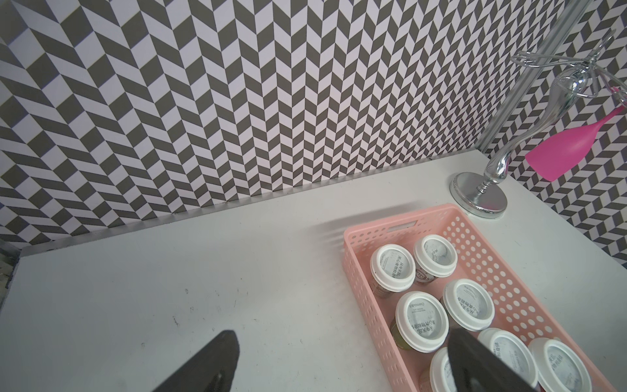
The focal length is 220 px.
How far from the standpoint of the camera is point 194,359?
7.6cm

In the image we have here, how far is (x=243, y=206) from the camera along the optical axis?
46.6 cm

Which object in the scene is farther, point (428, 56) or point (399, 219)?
point (428, 56)

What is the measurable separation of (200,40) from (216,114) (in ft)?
0.308

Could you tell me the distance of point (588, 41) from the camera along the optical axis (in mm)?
548

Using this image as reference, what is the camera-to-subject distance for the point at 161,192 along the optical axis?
1.333ft

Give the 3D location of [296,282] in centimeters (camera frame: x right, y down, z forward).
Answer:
(-6.3, 12.0, 38.4)

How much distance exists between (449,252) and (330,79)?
1.177 ft

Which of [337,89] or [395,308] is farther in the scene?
[337,89]

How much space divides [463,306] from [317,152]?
1.263 feet

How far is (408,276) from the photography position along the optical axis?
1.104 feet

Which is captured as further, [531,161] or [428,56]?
[531,161]

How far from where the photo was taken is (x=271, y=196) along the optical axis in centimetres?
51.8

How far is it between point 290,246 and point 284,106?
9.63 inches

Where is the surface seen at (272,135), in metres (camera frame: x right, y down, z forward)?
(-0.115, -0.134, 0.425)

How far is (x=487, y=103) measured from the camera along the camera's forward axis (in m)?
0.662

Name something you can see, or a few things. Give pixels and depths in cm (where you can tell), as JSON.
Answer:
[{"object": "chrome stand", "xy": [478, 197], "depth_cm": 57.7}, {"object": "magenta wine glass", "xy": [576, 150]}]

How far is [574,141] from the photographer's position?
465 millimetres
